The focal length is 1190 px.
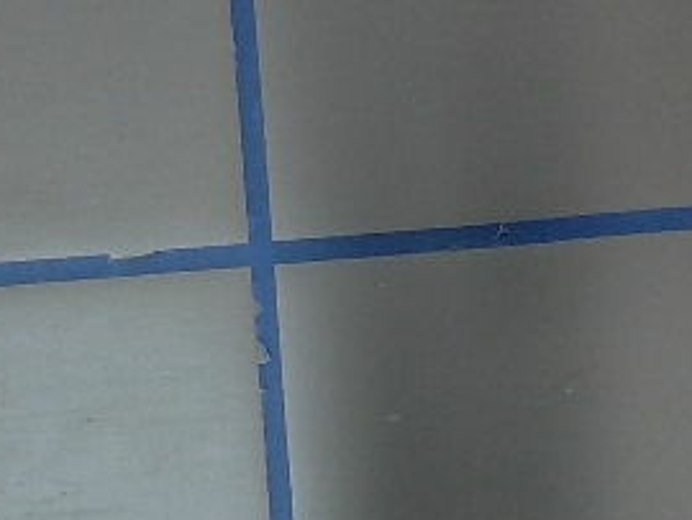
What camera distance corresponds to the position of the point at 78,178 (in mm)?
494

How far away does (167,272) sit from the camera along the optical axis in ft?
1.631

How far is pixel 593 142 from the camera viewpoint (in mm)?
503

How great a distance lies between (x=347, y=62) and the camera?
0.497 m

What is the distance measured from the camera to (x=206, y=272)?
1.633 ft

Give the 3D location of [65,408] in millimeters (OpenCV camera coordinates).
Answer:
(-119, 63, 498)

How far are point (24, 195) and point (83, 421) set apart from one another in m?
0.098

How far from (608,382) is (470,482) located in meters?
0.072

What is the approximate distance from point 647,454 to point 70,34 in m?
0.299

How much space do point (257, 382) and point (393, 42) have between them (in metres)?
0.152

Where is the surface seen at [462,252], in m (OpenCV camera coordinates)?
(0.049, -0.003, 0.502)

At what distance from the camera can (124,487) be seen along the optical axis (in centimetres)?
50.0

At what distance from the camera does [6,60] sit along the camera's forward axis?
1.611 ft

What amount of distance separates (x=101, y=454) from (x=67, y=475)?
0.056 ft

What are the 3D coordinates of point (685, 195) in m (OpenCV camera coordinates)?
(0.141, -0.026, 0.505)

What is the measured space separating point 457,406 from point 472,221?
0.256 ft

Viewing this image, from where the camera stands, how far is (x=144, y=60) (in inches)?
19.42

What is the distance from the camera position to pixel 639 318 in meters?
0.506
